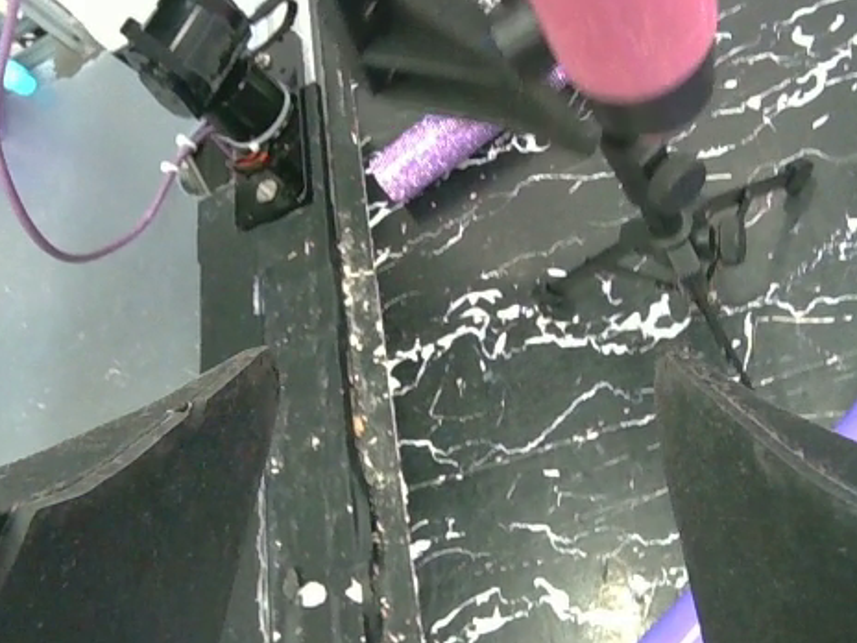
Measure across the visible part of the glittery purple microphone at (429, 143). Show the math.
Physical size ≈ 4.0 cm
Opposite edges: (414, 123), (450, 170)
Size in pixels = √((450 - 414)² + (170 - 123)²) = 59 px
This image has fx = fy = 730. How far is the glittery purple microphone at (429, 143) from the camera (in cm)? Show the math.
Distance from the camera = focal length · physical size / size in pixels = 730 · 4.0 / 59 = 49.5 cm
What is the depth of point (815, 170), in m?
0.393
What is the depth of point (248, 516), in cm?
13.3
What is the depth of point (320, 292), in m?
0.518
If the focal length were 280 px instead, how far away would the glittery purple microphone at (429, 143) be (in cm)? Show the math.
Distance from the camera = focal length · physical size / size in pixels = 280 · 4.0 / 59 = 19.0 cm
